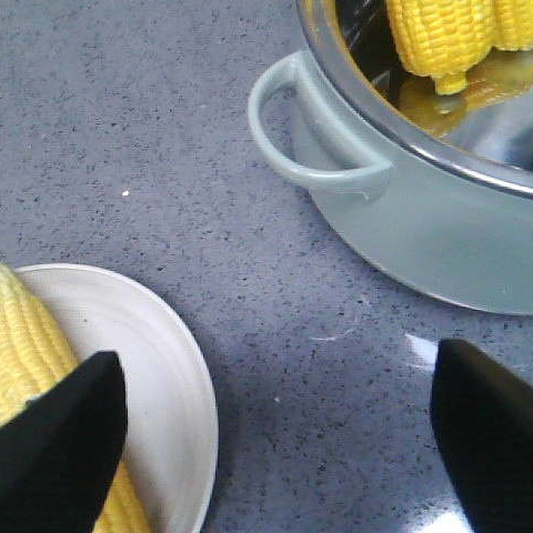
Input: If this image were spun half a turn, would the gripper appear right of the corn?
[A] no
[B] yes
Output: B
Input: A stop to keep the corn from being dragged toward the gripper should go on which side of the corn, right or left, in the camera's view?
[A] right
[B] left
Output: B
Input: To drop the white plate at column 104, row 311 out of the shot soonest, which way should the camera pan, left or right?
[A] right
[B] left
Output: A
